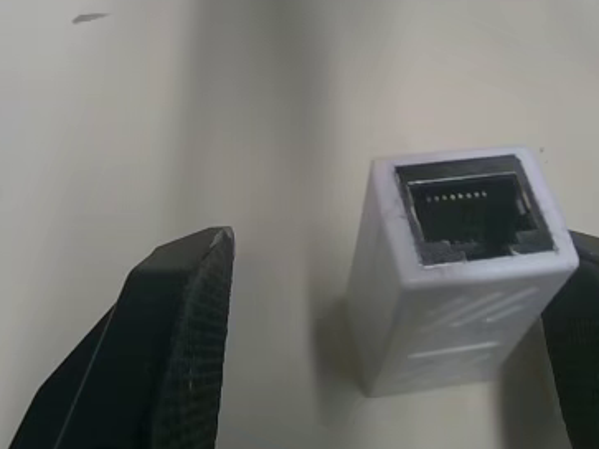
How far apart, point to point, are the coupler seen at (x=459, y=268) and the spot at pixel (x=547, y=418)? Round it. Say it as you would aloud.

four centimetres

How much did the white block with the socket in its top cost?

The photo can't show what it cost.

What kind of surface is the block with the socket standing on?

A plain, pale, flat surface

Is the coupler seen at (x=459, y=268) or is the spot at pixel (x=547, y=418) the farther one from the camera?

the spot at pixel (x=547, y=418)

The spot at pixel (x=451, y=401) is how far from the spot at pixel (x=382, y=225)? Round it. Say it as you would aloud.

three centimetres

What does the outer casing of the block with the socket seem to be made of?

Hard plastic

